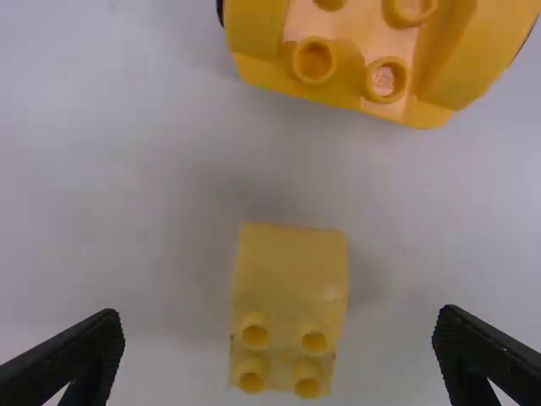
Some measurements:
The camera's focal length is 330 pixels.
The surface at (x=475, y=266) is farther from the camera than the small yellow block at (x=289, y=305) by 0.9 inches.
The z-distance from the camera to the surface at (x=275, y=306) is 3.4 inches.
The camera is separated from the surface at (x=215, y=204) by 4.1 inches.
